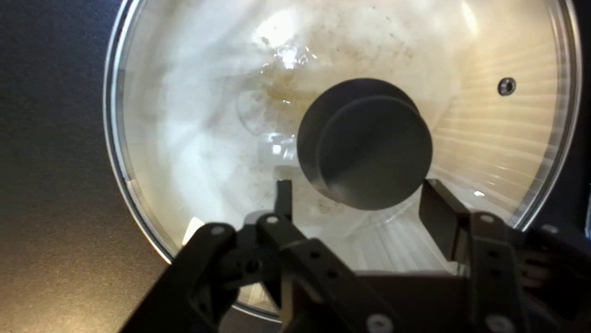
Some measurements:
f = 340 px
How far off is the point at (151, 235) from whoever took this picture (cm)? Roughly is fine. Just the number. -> 20
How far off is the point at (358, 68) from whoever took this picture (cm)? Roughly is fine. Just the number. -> 25
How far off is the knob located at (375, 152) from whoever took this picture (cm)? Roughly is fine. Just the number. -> 15
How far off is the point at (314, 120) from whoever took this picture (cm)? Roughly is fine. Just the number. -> 16
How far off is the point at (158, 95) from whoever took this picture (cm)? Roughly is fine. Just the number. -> 24
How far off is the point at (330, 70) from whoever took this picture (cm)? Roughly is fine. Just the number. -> 25
